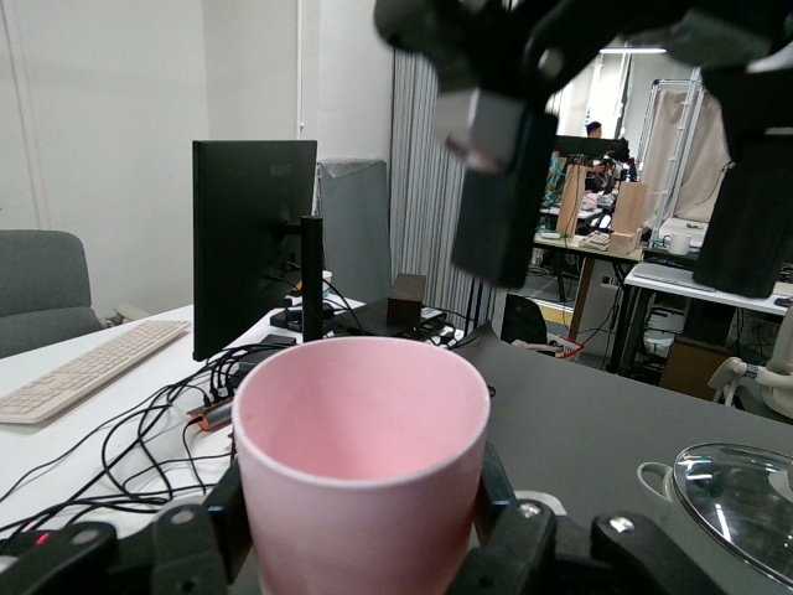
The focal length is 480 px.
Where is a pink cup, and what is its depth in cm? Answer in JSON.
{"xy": [359, 430], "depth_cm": 15.8}
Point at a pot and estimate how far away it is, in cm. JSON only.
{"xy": [722, 502], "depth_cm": 49.9}
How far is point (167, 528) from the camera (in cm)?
10.8
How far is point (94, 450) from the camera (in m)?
0.727
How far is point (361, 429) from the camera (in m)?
0.158
